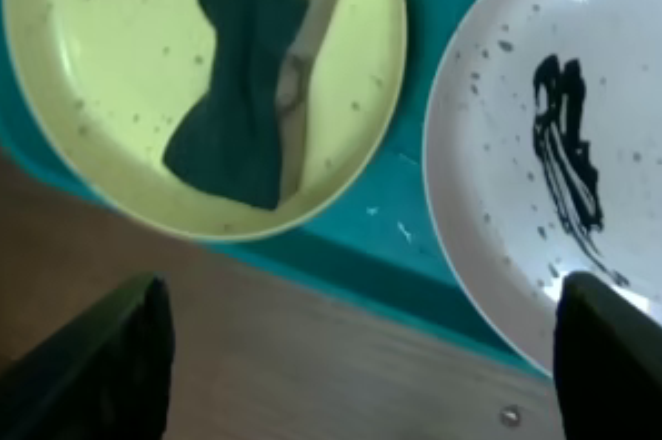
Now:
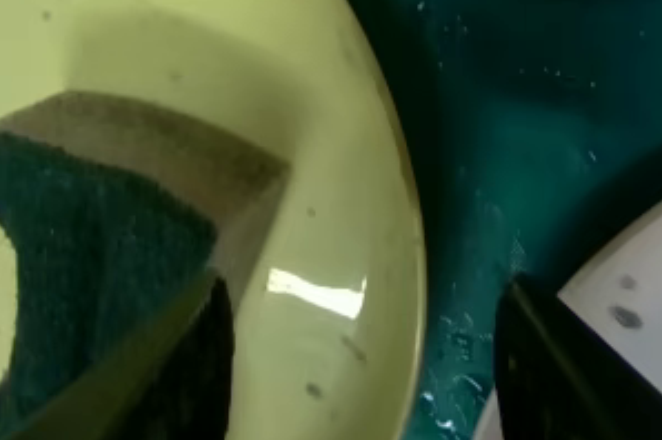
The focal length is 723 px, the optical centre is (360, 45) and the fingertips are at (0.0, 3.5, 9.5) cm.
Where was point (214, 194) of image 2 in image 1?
out of view
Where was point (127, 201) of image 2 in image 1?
out of view
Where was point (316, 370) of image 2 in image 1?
[356, 93]
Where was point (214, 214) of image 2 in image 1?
out of view
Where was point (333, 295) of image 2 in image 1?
[364, 52]
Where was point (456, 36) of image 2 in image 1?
out of view
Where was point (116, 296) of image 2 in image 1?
[262, 32]
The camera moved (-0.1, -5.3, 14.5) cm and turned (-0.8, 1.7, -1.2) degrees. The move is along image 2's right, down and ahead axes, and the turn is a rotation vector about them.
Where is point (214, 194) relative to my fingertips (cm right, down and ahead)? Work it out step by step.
In image 1: out of view, so can't triangulate
Depth by eye ≈ 12.9 cm
Right of the camera = (x - centre x) × depth / focal length = (214 - 360) × 12.9 / 723 = -2.6 cm
Down from the camera = (y - centre y) × depth / focal length = (194 - 45) × 12.9 / 723 = 2.7 cm
From the fingertips = (right, down, depth) - fingertips = (-2.6, 2.7, 12.9) - (0.0, 3.5, 9.5) = (-2.6, -0.8, 3.4) cm
Is that point where the fingertips would close? no
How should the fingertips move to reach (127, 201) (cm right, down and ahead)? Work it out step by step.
In image 1: out of view, so can't triangulate
Depth by eye ≈ 12.1 cm
Right of the camera = (x - centre x) × depth / focal length = (127 - 360) × 12.1 / 723 = -3.9 cm
Down from the camera = (y - centre y) × depth / focal length = (201 - 45) × 12.1 / 723 = 2.6 cm
From the fingertips = (right, down, depth) - fingertips = (-3.9, 2.6, 12.1) - (0.0, 3.5, 9.5) = (-3.9, -0.9, 2.6) cm
Is that point where the fingertips would close? no
